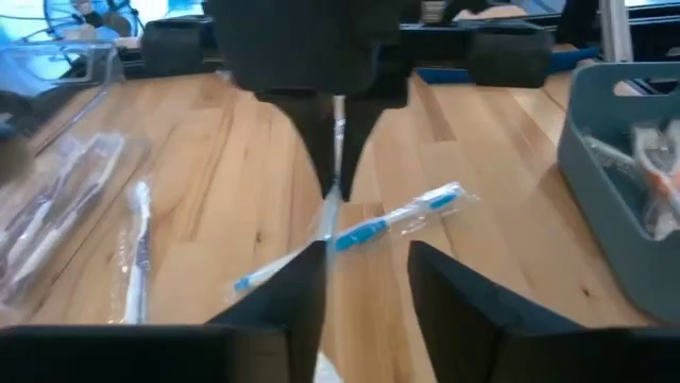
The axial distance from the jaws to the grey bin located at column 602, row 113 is 0.21 metres.
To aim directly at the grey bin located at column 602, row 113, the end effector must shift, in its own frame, up.
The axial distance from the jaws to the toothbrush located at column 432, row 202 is 0.16 metres.
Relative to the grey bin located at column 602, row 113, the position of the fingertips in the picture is lower.
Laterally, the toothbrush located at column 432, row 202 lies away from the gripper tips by 0.06 metres to the right.
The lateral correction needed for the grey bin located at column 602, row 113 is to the right.
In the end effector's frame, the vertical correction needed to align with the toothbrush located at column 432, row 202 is 0.04 metres down.
